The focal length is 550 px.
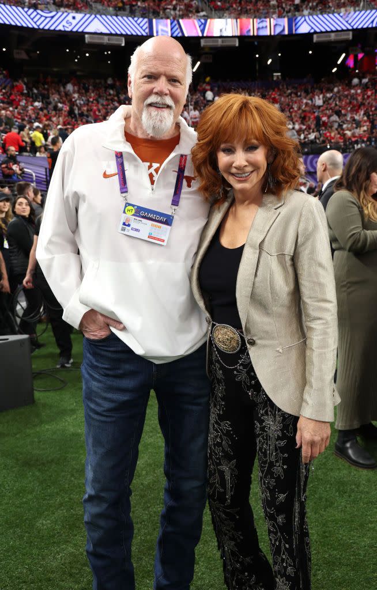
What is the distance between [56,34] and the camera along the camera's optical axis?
23.6m

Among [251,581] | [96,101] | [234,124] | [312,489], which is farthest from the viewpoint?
[96,101]

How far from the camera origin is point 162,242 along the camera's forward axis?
1562 millimetres

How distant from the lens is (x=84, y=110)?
22812 millimetres

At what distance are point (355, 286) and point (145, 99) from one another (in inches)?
65.1

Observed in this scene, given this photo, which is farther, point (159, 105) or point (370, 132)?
point (370, 132)

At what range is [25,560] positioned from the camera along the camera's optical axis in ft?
7.01

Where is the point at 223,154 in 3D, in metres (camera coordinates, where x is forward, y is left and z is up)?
(1.50, -0.10, 0.39)

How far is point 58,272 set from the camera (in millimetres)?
1614

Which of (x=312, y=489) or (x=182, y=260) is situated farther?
(x=312, y=489)

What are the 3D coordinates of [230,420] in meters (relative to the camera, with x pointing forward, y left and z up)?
(1.58, -0.12, -0.36)

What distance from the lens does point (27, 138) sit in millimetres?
13344

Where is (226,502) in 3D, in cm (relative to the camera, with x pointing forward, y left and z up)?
(163, -11, -62)

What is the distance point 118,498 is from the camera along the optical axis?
63.7 inches

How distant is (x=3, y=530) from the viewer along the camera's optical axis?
2.35 m

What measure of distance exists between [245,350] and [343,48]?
98.2 ft

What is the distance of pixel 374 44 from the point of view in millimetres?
26953

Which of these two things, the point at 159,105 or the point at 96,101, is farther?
the point at 96,101

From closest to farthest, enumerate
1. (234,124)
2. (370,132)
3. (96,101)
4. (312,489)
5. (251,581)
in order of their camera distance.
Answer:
(234,124) → (251,581) → (312,489) → (370,132) → (96,101)

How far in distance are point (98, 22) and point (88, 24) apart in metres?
0.49

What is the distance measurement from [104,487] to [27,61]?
88.4 feet

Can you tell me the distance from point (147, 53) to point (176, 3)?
28.0m

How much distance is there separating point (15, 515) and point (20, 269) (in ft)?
10.3
